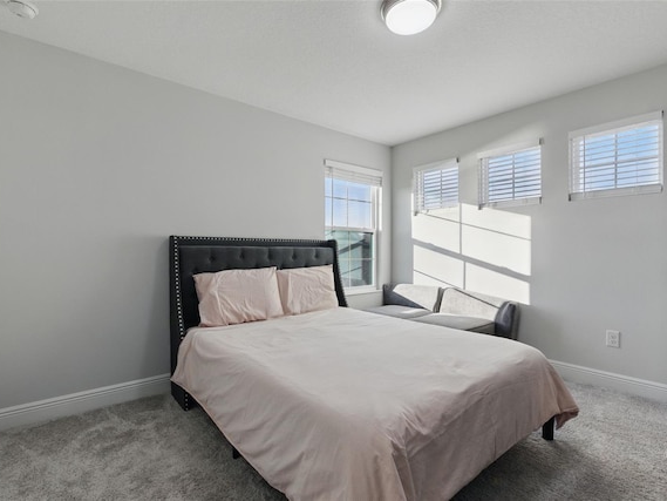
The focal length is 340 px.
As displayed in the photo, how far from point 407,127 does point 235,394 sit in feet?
10.8

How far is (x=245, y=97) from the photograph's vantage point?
3096 mm

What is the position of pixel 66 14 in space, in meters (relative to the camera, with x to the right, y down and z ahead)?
(-1.57, -1.39, 2.04)

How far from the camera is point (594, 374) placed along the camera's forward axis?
2827mm

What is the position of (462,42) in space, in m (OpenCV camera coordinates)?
(0.85, -1.37, 2.24)

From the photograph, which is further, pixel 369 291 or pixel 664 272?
pixel 369 291

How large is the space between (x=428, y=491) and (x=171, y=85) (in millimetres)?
3182

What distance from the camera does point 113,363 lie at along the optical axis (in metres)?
2.55

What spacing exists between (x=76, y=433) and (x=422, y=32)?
329cm

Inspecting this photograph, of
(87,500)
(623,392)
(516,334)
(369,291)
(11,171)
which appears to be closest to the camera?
(87,500)

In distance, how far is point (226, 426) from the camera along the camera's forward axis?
1682 millimetres

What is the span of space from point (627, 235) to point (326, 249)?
2595mm

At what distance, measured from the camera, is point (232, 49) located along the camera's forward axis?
7.74 ft

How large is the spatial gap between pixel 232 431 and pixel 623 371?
2989mm

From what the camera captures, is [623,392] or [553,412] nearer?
[553,412]

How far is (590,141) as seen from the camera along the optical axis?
286cm

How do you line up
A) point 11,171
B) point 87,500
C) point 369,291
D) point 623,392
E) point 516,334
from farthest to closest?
point 369,291 > point 516,334 > point 623,392 > point 11,171 > point 87,500

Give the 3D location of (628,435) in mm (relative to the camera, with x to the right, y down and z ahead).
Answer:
(1791, 1122, 2039)

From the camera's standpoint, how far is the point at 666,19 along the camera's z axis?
79.2 inches

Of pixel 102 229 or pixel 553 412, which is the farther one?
pixel 102 229

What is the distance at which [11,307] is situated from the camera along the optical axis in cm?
220

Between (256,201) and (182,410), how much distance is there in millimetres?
1839

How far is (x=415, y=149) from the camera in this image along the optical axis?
4.27 metres
